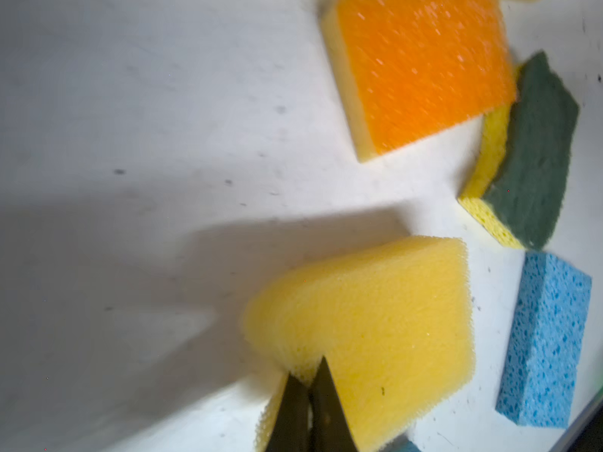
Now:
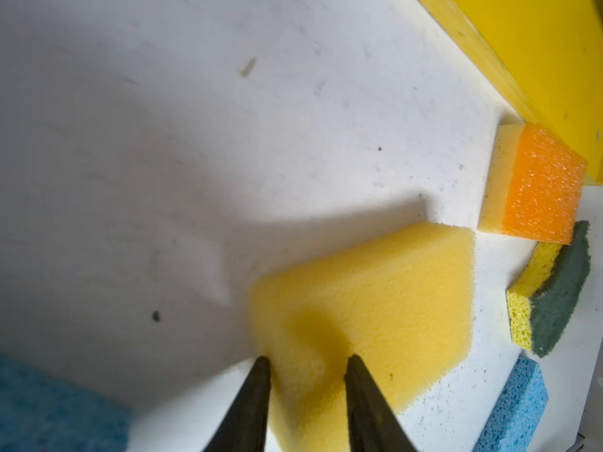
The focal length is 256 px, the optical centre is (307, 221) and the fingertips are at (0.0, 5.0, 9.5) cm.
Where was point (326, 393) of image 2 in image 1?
out of view
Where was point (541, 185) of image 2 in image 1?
[408, 62]
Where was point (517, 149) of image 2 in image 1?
[344, 41]
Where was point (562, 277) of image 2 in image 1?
[521, 147]
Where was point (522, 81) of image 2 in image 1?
out of view
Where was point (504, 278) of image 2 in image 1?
[446, 187]
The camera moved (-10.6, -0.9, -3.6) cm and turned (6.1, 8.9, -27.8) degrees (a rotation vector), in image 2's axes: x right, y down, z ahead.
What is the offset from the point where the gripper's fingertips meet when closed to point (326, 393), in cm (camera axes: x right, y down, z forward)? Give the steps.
Same point in image 1: out of view, so can't triangulate
Depth by eye ≈ 9.2 cm
Right of the camera ≈ 0.7 cm
Down from the camera ≈ 5.8 cm
From the fingertips = (right, down, depth) - fingertips = (0.7, 5.8, 9.2) - (0.0, 5.0, 9.5) = (0.7, 0.8, -0.3) cm
If I closed now, would that point be between the fingertips? yes
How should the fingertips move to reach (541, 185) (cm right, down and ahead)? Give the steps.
Same point in image 1: (408, 62)
Lens distortion: small
Corrected for the turn = (408, 62) rotated by (-6.1, -8.9, 27.8) degrees = (411, 153)
Shift in x = 411 - 541 = -130 px
Pixels from centre = 411 - 307 = 104 px
Depth = (focal length * move right - pixels from centre * move ahead) / shift = (256 * (-10.6) - 104 * (-3.6)) / (-130) = (-2713.6 - (-374.4)) / (-130) = -2339.2 / (-130) = 18.0 cm
Right of the camera = (x - centre x) * depth / focal length = (541 - 307) * 18.0 / 256 = 16.5 cm
Down from the camera = (y - centre y) * depth / focal length = (185 - 221) * 18.0 / 256 = -2.5 cm
From the fingertips = (right, down, depth) - fingertips = (16.5, -2.5, 18.0) - (0.0, 5.0, 9.5) = (16.5, -7.5, 8.5) cm
If I closed now, would that point be between the fingertips? no
